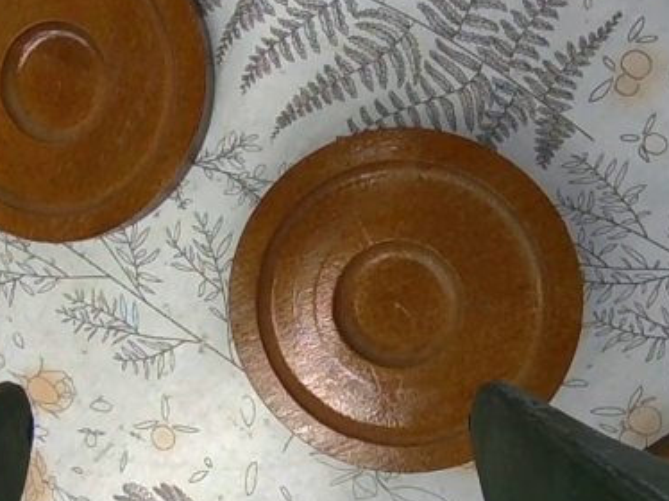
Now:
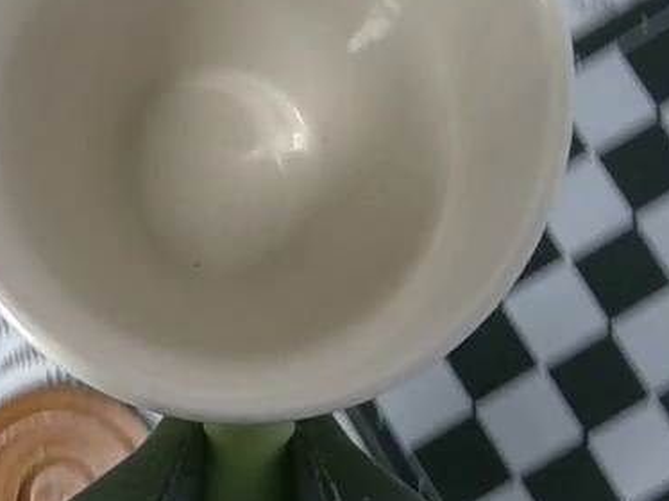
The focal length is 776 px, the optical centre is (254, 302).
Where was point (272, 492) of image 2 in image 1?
moved
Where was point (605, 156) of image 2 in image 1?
out of view
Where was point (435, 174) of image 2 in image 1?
out of view
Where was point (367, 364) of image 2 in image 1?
moved
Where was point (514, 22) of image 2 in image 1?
out of view
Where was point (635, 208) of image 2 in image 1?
out of view
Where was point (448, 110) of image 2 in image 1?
out of view
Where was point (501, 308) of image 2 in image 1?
out of view
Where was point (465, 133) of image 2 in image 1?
out of view
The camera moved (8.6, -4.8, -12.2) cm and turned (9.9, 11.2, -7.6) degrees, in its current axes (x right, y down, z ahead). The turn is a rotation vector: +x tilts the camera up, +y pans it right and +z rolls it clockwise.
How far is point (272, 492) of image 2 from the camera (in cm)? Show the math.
In image 1: it moved, so can't triangulate
Depth ≈ 12.1 cm
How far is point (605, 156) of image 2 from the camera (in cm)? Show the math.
In image 1: out of view, so can't triangulate
Depth ≈ 35.2 cm
